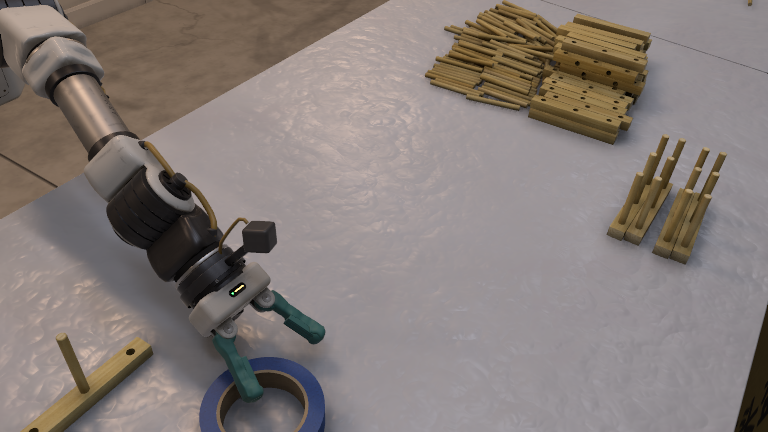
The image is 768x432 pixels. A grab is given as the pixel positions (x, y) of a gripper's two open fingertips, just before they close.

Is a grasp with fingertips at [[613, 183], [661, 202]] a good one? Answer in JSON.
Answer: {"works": false, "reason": "off_balance"}

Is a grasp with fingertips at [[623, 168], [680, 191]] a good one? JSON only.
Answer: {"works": true}

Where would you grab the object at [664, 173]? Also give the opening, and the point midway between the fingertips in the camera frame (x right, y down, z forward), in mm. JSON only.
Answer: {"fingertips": [[635, 168], [674, 183]], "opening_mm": 50, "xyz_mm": [347, -51, 813]}

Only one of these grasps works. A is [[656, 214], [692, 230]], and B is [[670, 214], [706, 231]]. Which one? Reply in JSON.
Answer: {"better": "B", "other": "blocked"}

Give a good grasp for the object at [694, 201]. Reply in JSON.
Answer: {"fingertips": [[693, 184], [706, 226]]}

